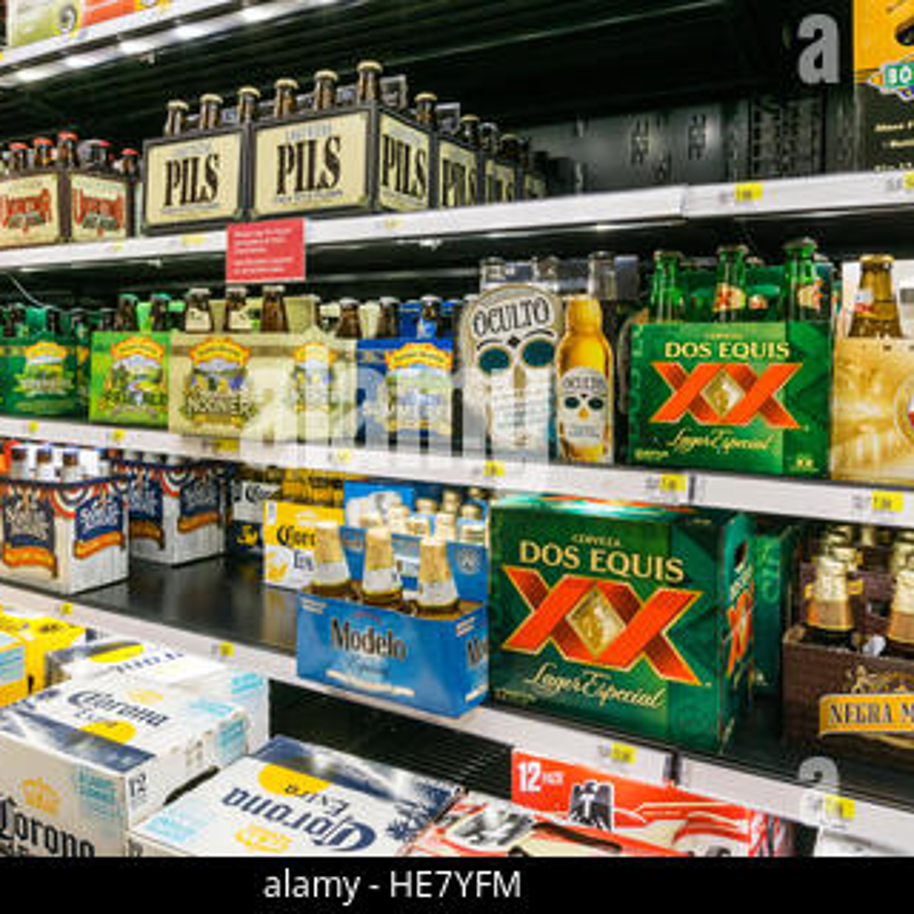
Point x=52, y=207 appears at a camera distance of 145.2 centimetres.
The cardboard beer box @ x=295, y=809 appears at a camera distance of 107.8 centimetres.
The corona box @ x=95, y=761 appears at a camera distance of 115.1 centimetres.
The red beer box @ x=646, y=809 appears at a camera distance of 113.1 centimetres.
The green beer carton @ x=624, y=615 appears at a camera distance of 97.0 centimetres.
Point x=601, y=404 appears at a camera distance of 100.6 centimetres.
